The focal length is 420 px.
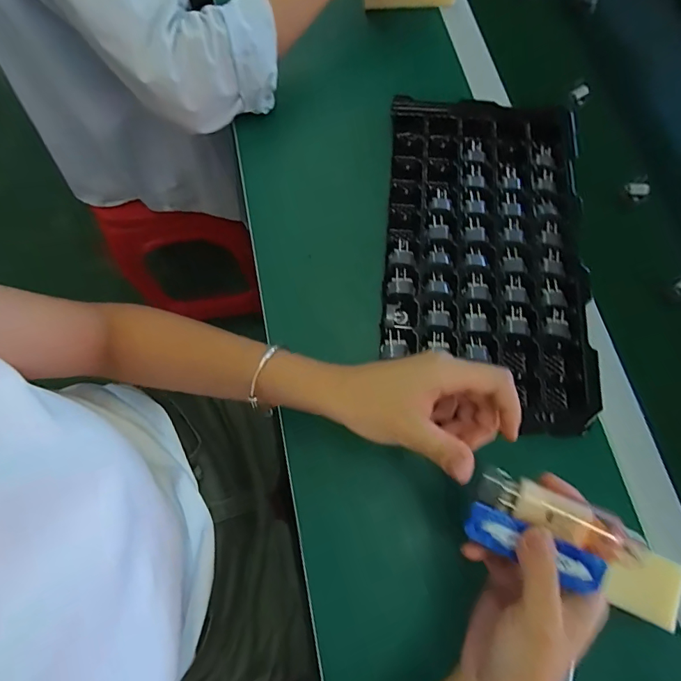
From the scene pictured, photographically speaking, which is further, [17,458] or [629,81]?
[629,81]

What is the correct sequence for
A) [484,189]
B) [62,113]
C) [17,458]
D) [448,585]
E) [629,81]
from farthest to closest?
[629,81] > [62,113] > [484,189] > [448,585] > [17,458]

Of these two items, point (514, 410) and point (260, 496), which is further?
point (260, 496)

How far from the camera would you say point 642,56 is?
47.75 inches

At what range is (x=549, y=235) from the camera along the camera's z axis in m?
0.434

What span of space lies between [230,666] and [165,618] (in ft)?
0.910

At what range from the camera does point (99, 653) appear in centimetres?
20.8

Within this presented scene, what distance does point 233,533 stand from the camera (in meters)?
0.444

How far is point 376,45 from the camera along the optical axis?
56.7 cm

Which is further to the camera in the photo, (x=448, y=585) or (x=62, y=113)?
(x=62, y=113)

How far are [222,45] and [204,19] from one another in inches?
1.08

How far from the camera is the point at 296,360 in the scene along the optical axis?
13.08 inches

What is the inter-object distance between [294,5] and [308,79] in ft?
0.252

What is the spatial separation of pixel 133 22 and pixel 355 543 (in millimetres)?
555

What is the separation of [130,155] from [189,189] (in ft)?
0.315

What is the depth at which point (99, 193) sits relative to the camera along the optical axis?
72.7cm

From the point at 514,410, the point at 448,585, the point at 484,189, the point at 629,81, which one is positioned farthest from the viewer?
the point at 629,81

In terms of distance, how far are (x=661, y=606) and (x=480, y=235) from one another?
34.9 centimetres

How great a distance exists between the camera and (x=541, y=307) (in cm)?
41.0

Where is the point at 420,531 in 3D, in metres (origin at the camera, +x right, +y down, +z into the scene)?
(0.081, 0.195, 0.432)

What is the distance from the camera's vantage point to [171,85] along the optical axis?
432mm

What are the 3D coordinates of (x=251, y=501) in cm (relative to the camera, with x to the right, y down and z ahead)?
(-10.4, 18.8, 49.5)

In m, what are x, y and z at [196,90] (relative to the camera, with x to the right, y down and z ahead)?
(-0.151, -0.261, 0.441)
